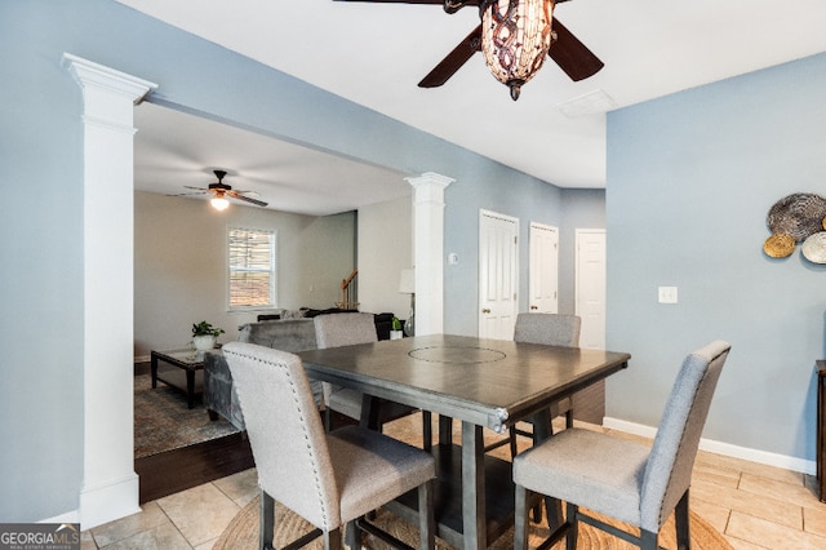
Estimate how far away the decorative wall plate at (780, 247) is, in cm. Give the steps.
Edge pixels: (762, 245), (796, 245)
Actual size: about 21.8 cm
Size in the image = 796 - 762 = 34 px
Focal length: about 420 px
Distance from the camera = focal length * actual size / size in the image = 420 * 21.8 / 34 = 269.3 cm
